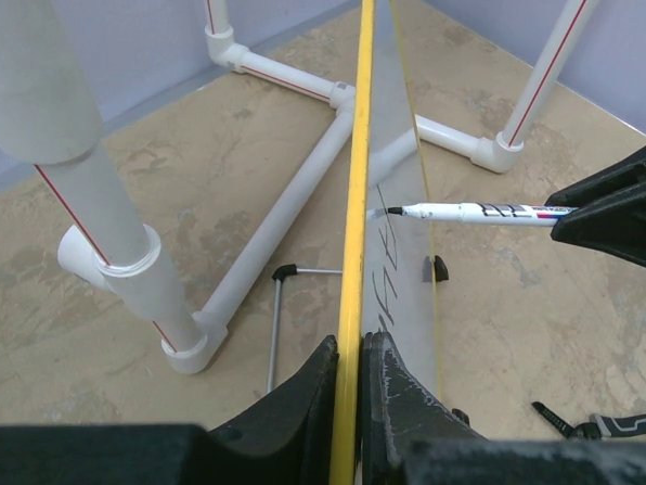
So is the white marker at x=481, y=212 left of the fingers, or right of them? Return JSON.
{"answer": "right"}

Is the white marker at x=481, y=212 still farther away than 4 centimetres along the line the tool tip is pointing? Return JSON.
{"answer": true}

